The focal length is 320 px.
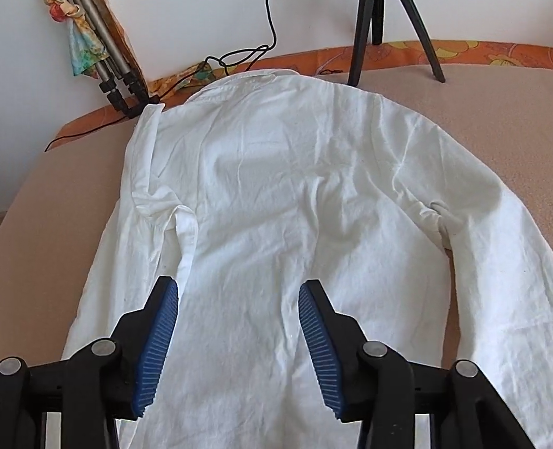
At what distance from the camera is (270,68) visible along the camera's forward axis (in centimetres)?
46.8

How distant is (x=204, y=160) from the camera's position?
341 mm

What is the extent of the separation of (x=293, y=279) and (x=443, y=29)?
0.456 metres

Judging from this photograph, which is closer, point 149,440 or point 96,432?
point 96,432

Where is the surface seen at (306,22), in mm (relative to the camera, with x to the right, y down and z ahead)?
(56, -309, 431)

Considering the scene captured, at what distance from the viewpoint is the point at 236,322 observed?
0.252 meters

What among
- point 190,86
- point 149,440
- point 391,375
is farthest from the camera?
point 190,86

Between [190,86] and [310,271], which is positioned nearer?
[310,271]

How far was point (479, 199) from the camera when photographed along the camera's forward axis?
23.0 centimetres

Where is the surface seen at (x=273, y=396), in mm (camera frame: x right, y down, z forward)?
(1, 123, 209)

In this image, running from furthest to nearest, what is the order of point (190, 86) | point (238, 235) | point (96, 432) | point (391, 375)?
point (190, 86) → point (238, 235) → point (391, 375) → point (96, 432)

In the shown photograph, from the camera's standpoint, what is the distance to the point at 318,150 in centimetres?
33.0

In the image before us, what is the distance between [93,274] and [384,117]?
365 mm

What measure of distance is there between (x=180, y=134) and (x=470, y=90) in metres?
0.379

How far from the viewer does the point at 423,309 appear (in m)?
0.218

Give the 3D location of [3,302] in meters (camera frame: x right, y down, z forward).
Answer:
(-0.403, 0.128, 0.351)

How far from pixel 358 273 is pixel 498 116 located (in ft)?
0.878

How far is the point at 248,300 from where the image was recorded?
259 mm

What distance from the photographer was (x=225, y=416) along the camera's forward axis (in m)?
0.209

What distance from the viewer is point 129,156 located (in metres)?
0.362

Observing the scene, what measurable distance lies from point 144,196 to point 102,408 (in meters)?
0.303

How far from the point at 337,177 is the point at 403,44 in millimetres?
308

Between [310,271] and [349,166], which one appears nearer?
[310,271]
